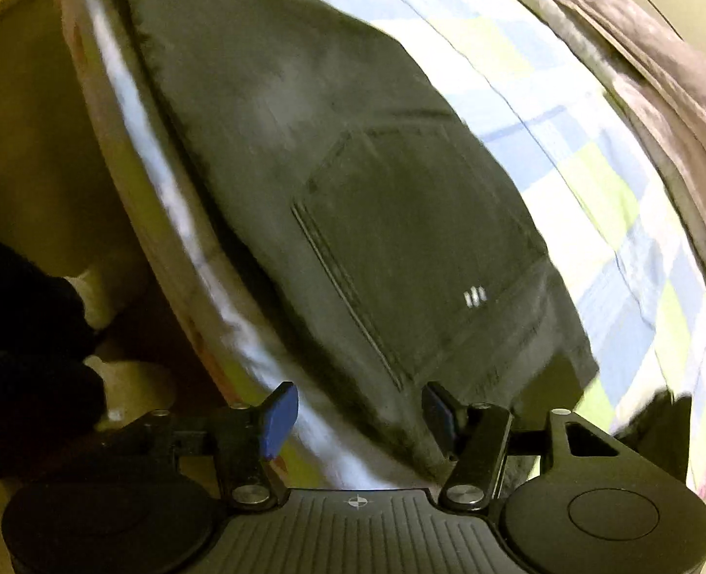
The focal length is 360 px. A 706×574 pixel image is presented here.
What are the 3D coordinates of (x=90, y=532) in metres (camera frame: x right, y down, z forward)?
(-0.041, 0.038, 0.035)

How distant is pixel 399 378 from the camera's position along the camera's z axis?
187 millimetres

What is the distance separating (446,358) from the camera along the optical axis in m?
0.20

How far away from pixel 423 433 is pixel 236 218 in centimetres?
15.6

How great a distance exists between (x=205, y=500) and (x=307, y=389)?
0.460 feet

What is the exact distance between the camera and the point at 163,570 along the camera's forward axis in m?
0.03

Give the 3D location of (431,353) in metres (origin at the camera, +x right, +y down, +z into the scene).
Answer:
(0.043, 0.036, 0.194)

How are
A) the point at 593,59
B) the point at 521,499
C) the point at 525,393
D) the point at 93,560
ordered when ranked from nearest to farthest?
the point at 93,560
the point at 521,499
the point at 525,393
the point at 593,59

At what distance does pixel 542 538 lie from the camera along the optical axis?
39 millimetres

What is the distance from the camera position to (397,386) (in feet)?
0.61

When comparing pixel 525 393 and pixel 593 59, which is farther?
pixel 593 59

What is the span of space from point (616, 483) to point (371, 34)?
34.6 centimetres

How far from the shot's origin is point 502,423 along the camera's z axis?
3.31 inches

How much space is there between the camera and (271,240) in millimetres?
189

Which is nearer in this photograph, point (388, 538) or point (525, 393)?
point (388, 538)

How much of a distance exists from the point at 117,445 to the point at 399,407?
0.483 ft

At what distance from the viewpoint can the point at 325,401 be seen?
0.619 feet

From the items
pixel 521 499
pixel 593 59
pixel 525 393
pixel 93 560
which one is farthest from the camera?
pixel 593 59

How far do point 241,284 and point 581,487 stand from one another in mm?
185

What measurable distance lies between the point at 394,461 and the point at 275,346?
9.5 cm

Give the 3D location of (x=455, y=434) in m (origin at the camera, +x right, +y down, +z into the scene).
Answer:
(0.028, 0.040, 0.090)

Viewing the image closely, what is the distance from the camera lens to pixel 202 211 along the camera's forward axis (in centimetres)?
20.0

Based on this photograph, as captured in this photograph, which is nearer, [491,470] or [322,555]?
[322,555]
